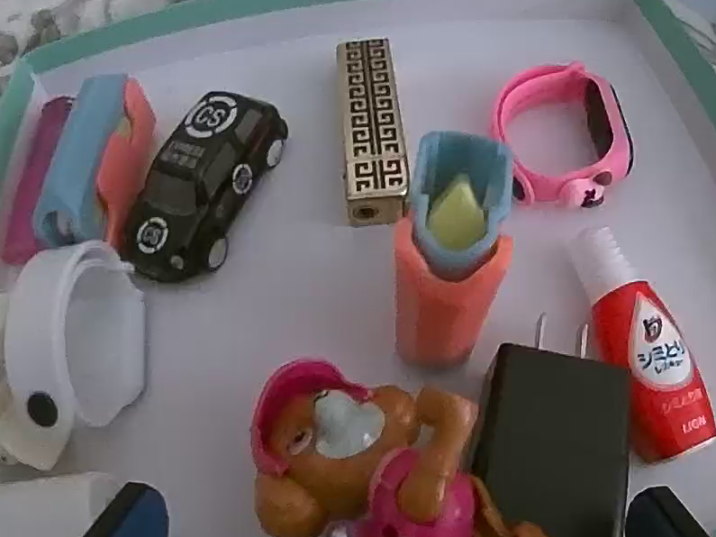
Horizontally in the image, the black charger is, relative to the orange-and-blue case at x=444, y=277, to the right.
Toward the red bottle, the pink watch must move in the image in this vertical direction: down.
The side of the image the pink watch must move toward to reach the orange-and-blue case at x=444, y=277 is the left.
Since the black charger won't move, the gold lighter must go to the right in the image to meet it.
In this picture, the orange-and-blue case at x=444, y=277 is positioned, with respect to the red bottle, to the left.
